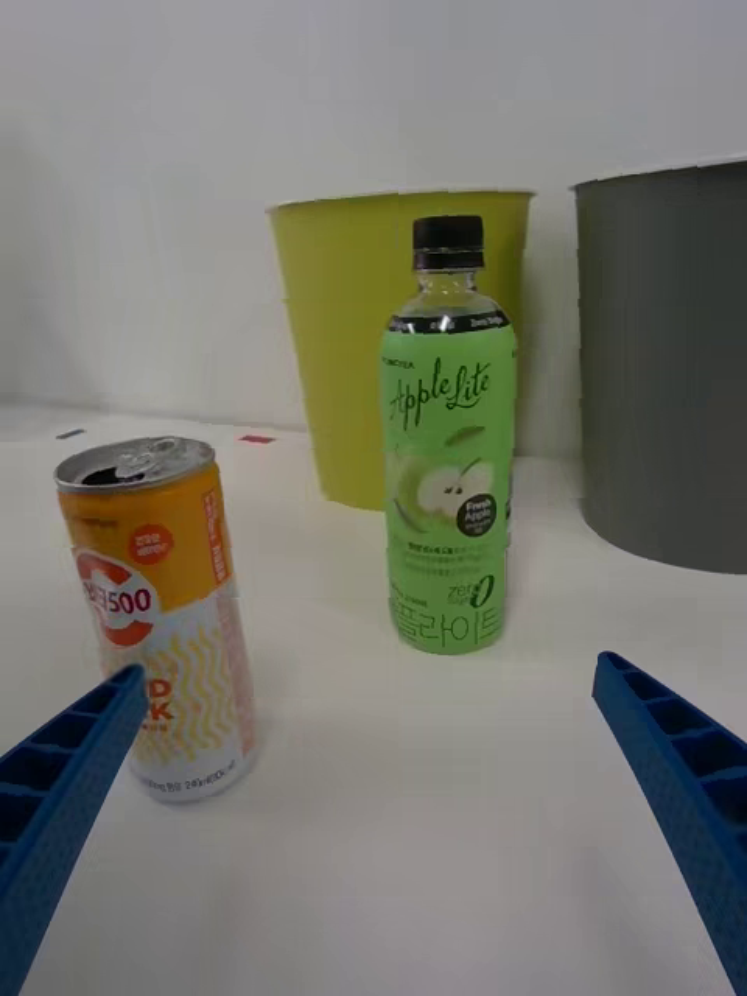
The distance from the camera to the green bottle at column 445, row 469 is 27.3cm.
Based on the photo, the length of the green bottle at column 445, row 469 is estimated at 20.6cm.
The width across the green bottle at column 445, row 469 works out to 6.0cm.
